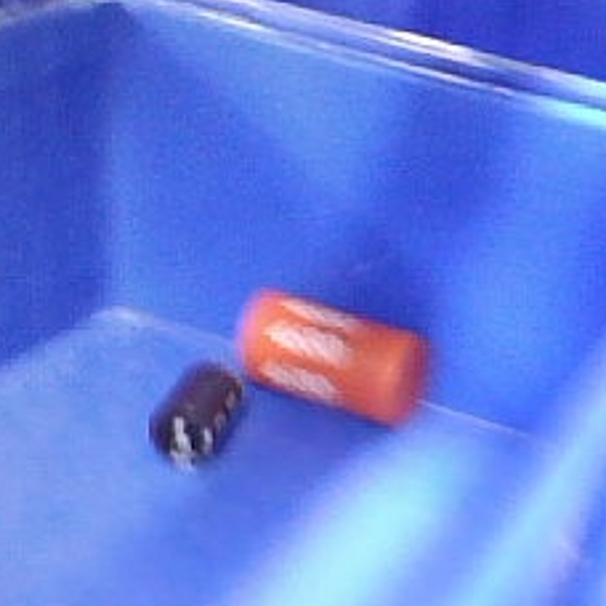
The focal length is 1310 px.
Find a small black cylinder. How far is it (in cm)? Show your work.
Location: (200, 407)
Edges: (170, 393), (226, 434)
Size in pixels = sqrt((226 - 170)^2 + (434 - 393)^2) = 69 px
Real size: about 3.0 cm
Depth = focal length * real size / size in pixels = 1310 * 3.0 / 69 = 57.0 cm
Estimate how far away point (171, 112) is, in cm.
60.2
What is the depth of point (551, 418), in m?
0.625
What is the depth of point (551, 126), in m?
0.554
